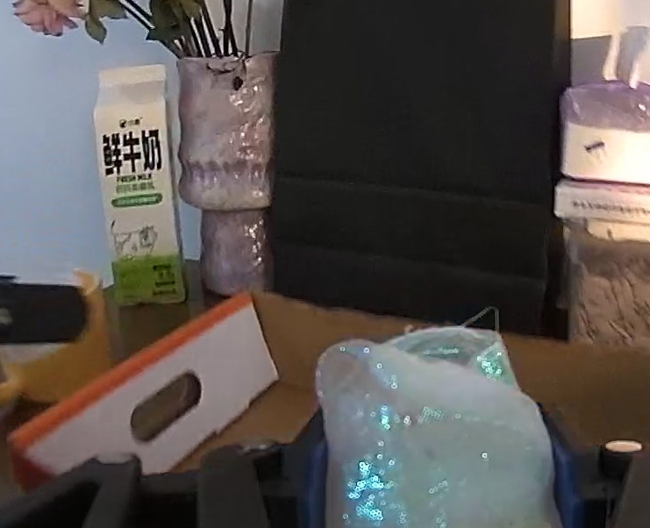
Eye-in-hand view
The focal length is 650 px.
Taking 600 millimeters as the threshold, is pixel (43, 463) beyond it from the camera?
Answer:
No
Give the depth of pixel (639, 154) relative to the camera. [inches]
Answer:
Maybe 17.0 inches.
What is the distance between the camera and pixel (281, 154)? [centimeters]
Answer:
61.0 centimeters from the camera.
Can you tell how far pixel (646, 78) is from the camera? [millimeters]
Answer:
Estimated at 531 millimeters.
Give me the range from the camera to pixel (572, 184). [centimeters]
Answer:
About 45.3 centimeters.
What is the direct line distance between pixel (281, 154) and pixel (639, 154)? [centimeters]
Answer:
Estimated: 32.4 centimeters.
